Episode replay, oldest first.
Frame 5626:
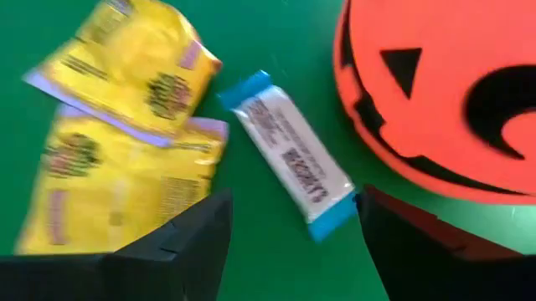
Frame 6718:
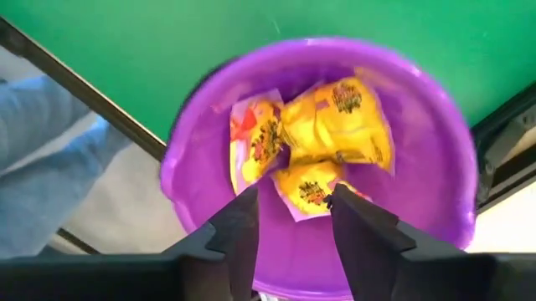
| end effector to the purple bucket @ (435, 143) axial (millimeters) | 42 |
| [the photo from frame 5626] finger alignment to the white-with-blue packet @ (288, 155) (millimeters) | left 2, up 3 |
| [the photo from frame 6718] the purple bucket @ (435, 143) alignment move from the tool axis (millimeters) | right 77, up 8 |
